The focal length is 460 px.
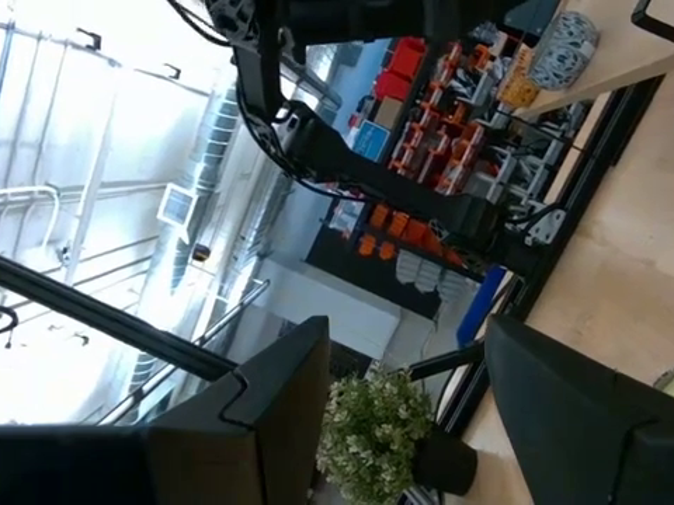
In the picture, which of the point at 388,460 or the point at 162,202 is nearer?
the point at 388,460

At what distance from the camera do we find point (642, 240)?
1.450 feet

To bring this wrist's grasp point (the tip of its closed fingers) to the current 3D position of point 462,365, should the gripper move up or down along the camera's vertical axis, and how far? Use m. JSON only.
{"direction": "down", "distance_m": 0.150}

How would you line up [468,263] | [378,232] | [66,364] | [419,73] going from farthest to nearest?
[66,364], [378,232], [419,73], [468,263]

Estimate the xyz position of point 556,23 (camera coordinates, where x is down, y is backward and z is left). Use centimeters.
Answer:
(-19.3, -36.9, -18.4)

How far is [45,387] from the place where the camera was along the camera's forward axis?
3716 millimetres

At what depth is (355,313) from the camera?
5.212 m

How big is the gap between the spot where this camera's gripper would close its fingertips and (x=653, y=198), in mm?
474

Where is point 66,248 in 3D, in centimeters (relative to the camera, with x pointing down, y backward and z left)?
(-2.6, -354.6, 204.8)

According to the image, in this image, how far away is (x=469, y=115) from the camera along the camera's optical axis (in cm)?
218.5

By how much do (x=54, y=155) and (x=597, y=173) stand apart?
3559mm

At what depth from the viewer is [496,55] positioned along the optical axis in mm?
2106

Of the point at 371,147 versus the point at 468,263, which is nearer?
the point at 468,263

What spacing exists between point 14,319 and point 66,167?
1.267 meters

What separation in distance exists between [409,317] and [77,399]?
3.332 metres

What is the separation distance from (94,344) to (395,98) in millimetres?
3455

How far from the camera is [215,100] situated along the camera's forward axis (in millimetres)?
4252

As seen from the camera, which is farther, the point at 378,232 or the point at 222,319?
the point at 222,319

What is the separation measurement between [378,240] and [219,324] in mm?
2891

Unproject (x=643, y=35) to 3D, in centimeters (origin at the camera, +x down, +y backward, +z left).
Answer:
(-13.4, -26.9, -19.0)

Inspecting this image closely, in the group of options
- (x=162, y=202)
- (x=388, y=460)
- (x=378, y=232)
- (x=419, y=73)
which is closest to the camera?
(x=388, y=460)

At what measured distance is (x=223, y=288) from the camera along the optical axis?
5.236 metres

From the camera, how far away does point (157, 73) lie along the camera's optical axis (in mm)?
3733

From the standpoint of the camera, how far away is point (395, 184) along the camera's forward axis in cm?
63.4

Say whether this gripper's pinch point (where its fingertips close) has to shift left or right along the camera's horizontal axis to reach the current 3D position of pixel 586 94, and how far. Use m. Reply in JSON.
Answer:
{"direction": "right", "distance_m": 0.180}

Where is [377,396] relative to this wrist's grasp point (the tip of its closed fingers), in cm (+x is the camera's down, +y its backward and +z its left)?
(16.6, -47.3, -3.5)

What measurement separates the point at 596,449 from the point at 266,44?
1.405 feet
